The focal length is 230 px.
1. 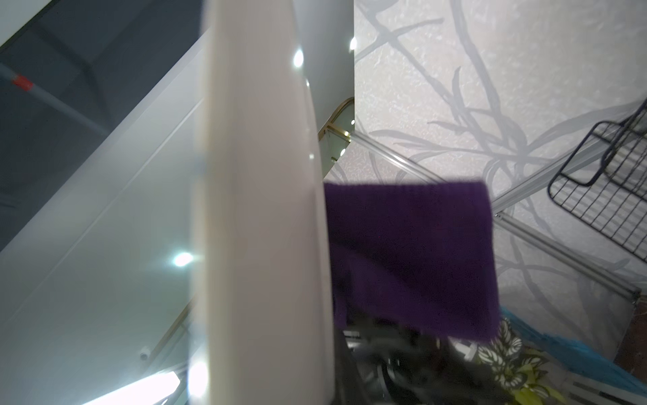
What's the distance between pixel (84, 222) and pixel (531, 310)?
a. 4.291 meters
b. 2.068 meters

b

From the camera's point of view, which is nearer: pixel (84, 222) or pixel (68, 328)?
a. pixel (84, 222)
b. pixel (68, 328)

a

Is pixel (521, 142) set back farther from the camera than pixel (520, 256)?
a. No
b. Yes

a

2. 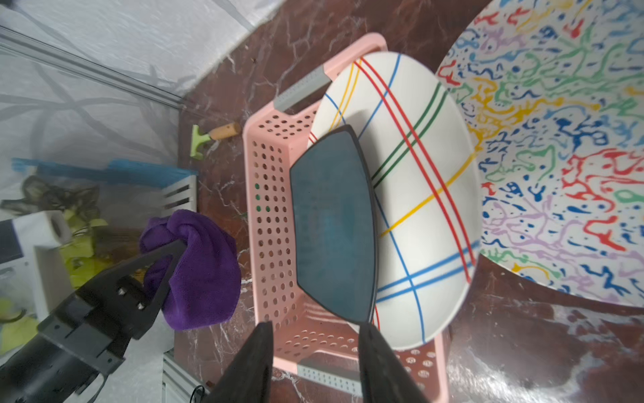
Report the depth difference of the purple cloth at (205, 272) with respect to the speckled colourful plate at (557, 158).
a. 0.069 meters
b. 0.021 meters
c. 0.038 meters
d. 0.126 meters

a

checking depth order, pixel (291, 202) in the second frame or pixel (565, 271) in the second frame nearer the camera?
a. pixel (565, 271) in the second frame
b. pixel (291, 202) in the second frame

a

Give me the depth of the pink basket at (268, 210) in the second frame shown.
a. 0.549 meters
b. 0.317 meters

b

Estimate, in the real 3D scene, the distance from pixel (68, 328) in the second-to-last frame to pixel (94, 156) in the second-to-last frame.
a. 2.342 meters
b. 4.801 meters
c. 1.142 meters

c

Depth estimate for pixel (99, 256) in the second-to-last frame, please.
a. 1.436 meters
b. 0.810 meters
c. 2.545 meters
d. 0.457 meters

a

